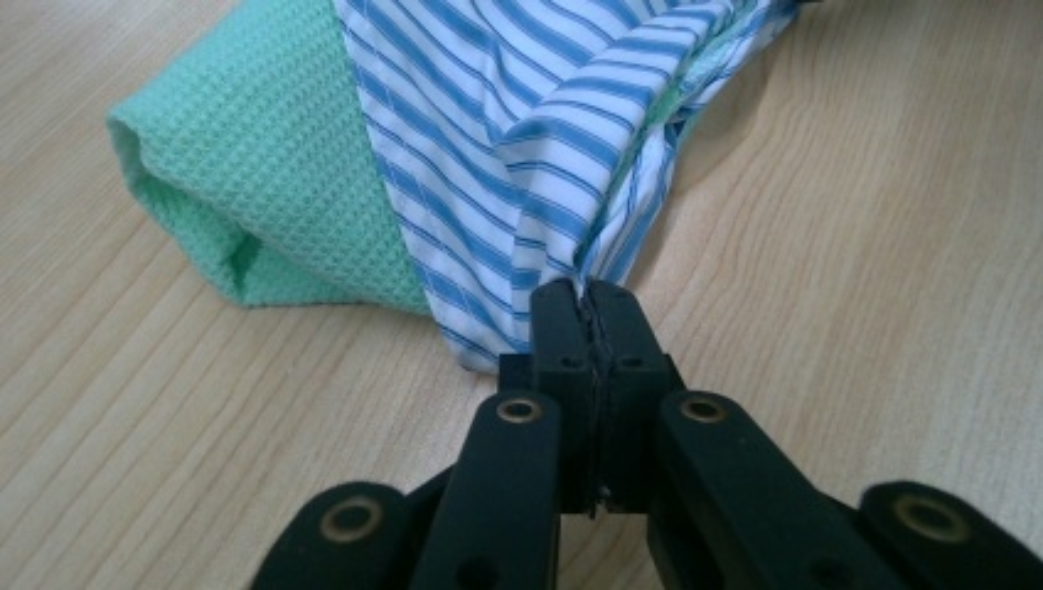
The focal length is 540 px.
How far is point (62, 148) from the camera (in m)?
0.163
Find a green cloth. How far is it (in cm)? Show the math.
Pixel: (239, 141)
Opposite edges: (210, 33), (294, 303)
Size in pixels = sqrt((294 - 210)^2 + (303 - 33)^2) = 283 px
Physical size: about 6.3 cm
Distance from the camera = focal length * physical size / size in pixels = 540 * 6.3 / 283 = 12.0 cm
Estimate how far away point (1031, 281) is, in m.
0.115
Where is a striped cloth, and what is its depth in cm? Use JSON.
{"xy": [554, 136], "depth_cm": 10.2}
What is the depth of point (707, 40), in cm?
11.8
